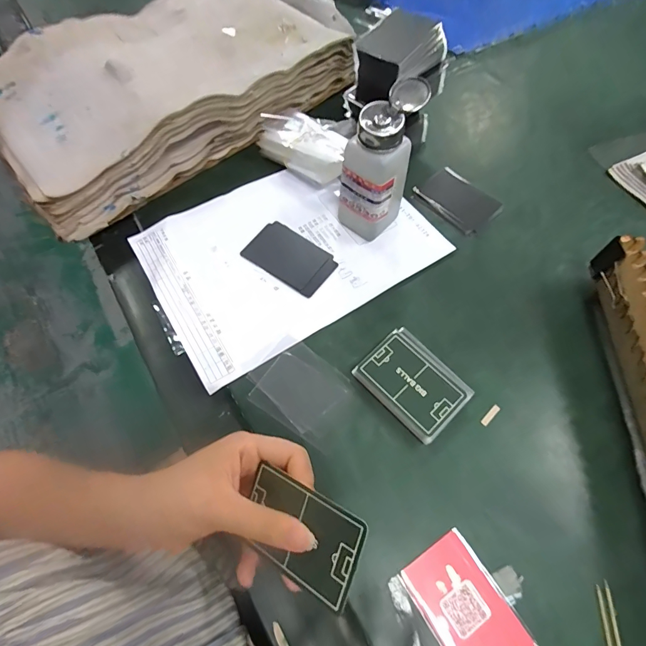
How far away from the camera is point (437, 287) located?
0.397 m

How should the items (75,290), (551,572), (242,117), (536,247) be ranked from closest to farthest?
(551,572), (536,247), (242,117), (75,290)

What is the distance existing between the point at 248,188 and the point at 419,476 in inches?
14.42

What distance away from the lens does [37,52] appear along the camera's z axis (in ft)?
1.525

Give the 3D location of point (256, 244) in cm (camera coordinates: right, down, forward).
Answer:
(-7.4, -8.7, 42.7)

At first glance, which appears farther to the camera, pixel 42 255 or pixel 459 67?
pixel 42 255

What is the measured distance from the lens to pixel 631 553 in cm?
29.0

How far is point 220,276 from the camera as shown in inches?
15.92

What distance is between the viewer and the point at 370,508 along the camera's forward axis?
0.308 metres

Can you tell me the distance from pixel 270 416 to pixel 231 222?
0.739 ft

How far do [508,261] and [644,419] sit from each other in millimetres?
186

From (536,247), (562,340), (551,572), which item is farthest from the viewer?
(536,247)

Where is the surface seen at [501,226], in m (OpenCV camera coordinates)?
(0.202, -0.109, 0.434)

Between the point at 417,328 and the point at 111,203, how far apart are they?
361 mm

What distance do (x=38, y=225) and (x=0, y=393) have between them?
0.663 metres

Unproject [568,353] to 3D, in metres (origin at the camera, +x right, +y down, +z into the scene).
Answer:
(0.235, 0.029, 0.368)

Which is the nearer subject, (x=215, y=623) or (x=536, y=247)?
(x=215, y=623)

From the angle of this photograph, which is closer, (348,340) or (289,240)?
(348,340)

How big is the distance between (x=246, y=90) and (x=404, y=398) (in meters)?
0.388

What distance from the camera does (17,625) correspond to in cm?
20.6

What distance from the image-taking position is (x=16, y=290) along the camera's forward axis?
1.314 meters

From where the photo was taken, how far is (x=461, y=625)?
273 mm

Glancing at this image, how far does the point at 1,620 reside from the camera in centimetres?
20.3
